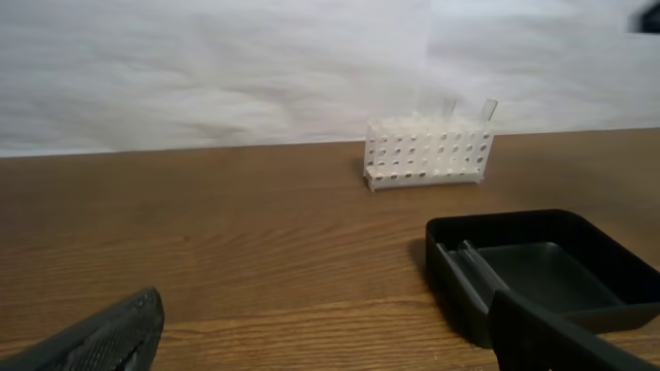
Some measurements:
Q1. Where is the tray near (453, 273) left-right relative to the gripper fingers, and how far?
A1. Right: 0.111 metres.

Q2. How far forward along the tool axis does the tray near (453, 273) sit relative to the gripper's fingertips?
A2. 0.165 metres.

